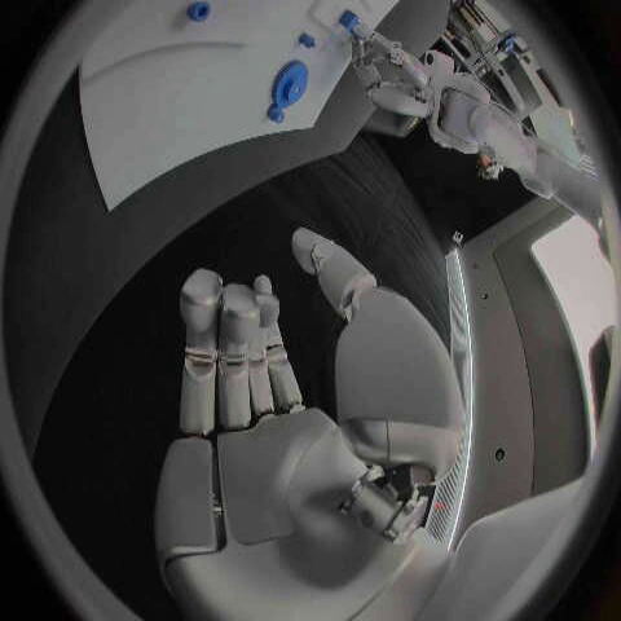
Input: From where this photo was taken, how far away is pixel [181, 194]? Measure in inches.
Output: 7.4 in, roughly.
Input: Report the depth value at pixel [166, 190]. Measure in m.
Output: Looks like 0.158 m.
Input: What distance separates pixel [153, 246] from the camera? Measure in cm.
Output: Looks like 19.6 cm.
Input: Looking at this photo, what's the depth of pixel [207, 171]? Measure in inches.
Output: I'd estimate 7.9 in.
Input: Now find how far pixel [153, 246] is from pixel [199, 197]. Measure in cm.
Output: Looks like 9.5 cm.
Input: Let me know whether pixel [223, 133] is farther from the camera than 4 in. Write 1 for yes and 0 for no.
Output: 1
